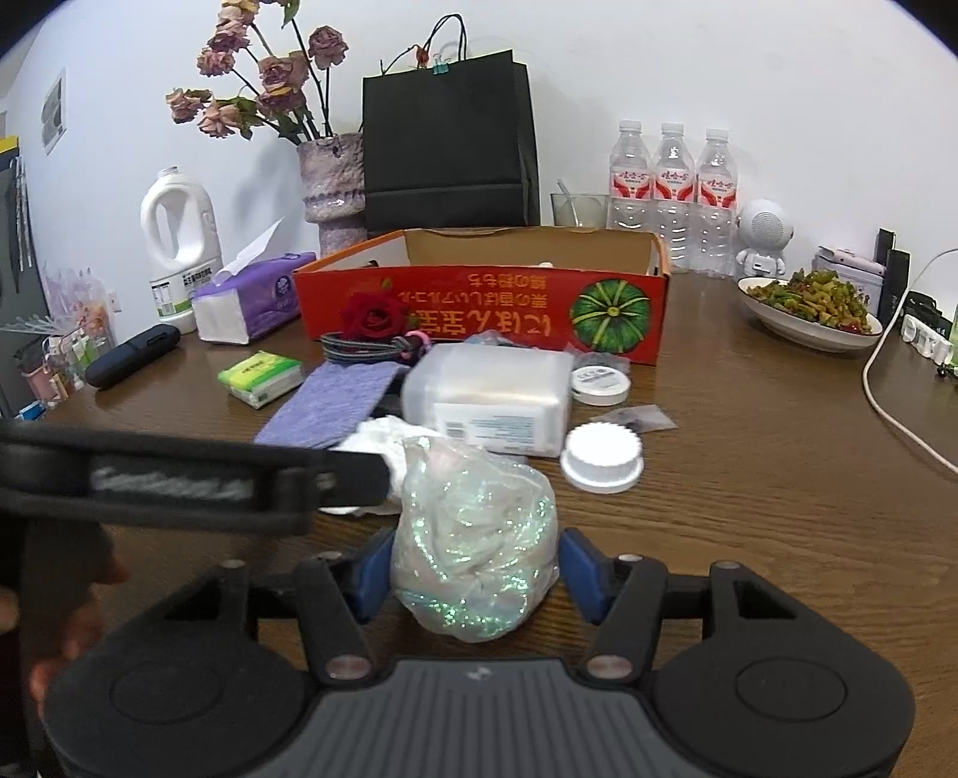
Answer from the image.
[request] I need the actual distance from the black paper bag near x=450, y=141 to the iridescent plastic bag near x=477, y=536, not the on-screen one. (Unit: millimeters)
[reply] About 605 mm.
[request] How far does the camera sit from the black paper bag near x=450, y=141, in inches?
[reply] 21.0 in or so.
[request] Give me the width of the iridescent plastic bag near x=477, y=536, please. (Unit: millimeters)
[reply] Just about 46 mm.
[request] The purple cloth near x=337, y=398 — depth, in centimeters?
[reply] Somewhere near 24.3 cm.
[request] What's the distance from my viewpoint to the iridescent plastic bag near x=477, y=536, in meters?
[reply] I'd estimate 0.121 m.
